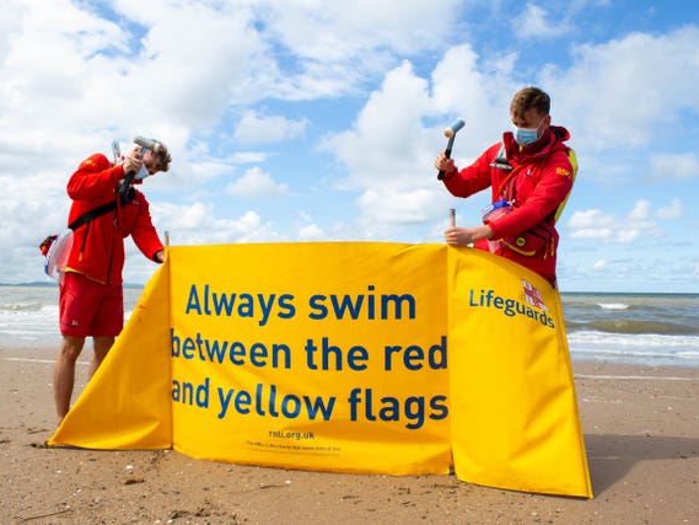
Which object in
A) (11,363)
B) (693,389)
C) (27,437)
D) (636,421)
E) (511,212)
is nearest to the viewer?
(511,212)

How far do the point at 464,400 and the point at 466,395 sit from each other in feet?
0.09

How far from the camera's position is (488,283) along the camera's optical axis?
9.88 feet

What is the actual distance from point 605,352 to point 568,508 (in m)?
7.93

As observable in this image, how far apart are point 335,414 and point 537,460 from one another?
999 millimetres

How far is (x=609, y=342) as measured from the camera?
37.8 ft

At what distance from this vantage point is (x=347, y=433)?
122 inches

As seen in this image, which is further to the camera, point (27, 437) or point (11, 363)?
point (11, 363)

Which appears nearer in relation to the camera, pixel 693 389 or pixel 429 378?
pixel 429 378

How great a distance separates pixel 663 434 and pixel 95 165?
13.8 ft

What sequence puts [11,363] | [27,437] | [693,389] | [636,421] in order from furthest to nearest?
[11,363], [693,389], [636,421], [27,437]

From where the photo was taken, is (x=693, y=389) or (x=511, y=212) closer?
(x=511, y=212)

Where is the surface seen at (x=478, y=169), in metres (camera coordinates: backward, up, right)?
(-3.63, 0.56, 0.78)

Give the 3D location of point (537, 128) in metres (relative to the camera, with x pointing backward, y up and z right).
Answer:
(-3.13, 0.69, 0.98)

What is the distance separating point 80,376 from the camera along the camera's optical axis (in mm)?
6578

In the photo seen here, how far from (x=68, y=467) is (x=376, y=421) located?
1.66 meters

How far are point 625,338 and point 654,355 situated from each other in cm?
290

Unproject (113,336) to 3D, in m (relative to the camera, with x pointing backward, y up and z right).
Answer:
(-3.97, -0.49, -1.57)

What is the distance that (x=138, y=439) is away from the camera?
3465 millimetres

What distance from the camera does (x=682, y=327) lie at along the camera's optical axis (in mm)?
15029

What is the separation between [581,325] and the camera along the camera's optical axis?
51.0 feet

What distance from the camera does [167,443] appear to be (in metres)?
3.49

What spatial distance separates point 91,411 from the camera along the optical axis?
347 cm
